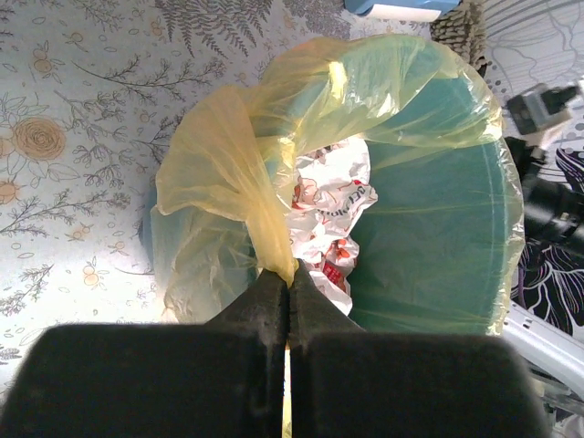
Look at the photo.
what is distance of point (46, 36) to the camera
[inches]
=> 12.6 in
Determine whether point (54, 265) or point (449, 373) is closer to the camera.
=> point (449, 373)
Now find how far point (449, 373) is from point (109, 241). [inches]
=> 15.3 in
